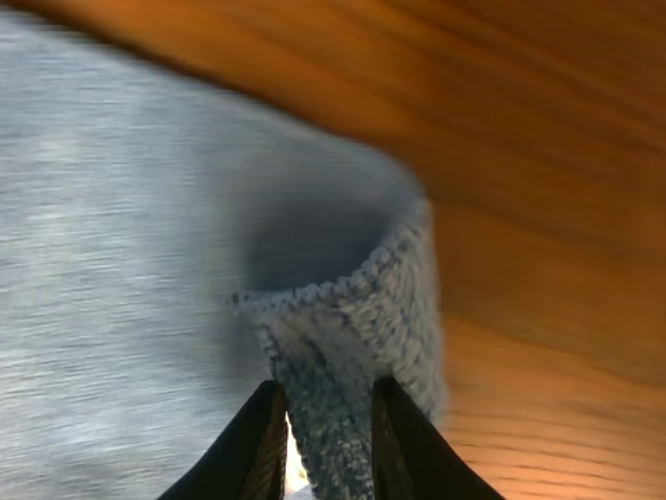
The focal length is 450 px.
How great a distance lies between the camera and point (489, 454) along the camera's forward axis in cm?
13.4

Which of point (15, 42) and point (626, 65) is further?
point (626, 65)

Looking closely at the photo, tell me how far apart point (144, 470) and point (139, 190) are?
0.222ft

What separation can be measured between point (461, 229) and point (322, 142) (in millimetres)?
42

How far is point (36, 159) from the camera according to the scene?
0.286 feet

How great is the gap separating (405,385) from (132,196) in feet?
0.252

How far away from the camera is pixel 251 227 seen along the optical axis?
0.331 ft

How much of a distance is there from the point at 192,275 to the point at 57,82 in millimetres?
46

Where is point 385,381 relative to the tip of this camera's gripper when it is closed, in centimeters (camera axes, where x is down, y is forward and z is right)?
(-0.7, -0.2, 1.3)

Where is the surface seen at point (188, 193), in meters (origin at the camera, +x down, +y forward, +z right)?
(-0.012, 0.096, -0.031)

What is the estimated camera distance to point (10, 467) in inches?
3.92

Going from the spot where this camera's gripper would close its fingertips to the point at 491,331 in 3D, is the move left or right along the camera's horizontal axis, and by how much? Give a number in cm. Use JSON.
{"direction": "right", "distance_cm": 4.6}

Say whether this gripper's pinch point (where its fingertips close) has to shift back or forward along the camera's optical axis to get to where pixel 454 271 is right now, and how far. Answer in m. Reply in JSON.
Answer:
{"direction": "forward", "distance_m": 0.022}

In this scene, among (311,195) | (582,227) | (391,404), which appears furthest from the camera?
(582,227)

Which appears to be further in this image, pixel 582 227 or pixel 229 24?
pixel 582 227

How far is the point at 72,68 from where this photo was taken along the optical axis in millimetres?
85

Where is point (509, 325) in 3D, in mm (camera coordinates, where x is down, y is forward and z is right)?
(21, 125, 49)

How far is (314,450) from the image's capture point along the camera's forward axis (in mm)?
107

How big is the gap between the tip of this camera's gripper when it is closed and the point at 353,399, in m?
0.012

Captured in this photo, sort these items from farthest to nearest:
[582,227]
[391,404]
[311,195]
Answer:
1. [582,227]
2. [311,195]
3. [391,404]

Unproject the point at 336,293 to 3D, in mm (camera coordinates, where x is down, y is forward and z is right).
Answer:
(10, 99, 1)

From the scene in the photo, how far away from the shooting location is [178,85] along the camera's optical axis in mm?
91

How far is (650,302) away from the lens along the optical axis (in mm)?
136

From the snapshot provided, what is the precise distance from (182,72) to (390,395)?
7.6 cm

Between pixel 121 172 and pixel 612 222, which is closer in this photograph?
pixel 121 172

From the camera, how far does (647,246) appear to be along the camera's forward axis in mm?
131

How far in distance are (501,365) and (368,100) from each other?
0.081m
